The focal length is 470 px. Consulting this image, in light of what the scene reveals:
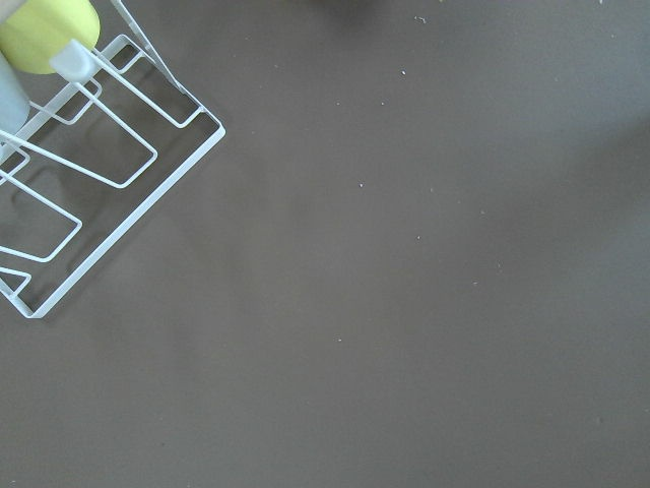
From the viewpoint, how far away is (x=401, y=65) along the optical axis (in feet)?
1.40

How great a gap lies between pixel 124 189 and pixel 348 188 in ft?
0.65

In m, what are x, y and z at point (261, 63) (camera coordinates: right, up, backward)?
(-0.058, 0.167, -0.430)

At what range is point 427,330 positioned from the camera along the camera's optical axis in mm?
388

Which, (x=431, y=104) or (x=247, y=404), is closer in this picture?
(x=247, y=404)

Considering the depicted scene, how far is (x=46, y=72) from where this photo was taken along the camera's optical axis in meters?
0.34

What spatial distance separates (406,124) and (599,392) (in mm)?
271

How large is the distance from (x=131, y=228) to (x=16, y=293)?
11.0 centimetres

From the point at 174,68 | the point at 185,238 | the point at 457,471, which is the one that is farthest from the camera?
the point at 174,68

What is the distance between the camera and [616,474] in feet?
1.20

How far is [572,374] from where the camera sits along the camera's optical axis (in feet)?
1.24

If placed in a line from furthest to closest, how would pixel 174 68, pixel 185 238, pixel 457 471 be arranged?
1. pixel 174 68
2. pixel 185 238
3. pixel 457 471

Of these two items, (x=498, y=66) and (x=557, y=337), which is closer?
(x=557, y=337)

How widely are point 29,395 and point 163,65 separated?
0.29 m

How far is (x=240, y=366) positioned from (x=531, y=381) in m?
0.24

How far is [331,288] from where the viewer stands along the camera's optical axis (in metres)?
0.40

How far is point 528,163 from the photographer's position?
0.41 meters

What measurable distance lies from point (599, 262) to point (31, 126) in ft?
1.66

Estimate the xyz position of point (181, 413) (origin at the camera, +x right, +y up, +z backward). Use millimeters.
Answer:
(-117, -135, -383)

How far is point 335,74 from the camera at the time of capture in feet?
1.40

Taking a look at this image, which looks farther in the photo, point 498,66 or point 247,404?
point 498,66

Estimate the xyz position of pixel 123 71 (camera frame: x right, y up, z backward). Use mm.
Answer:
(-183, 159, -428)

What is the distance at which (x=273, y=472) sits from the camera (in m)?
0.37
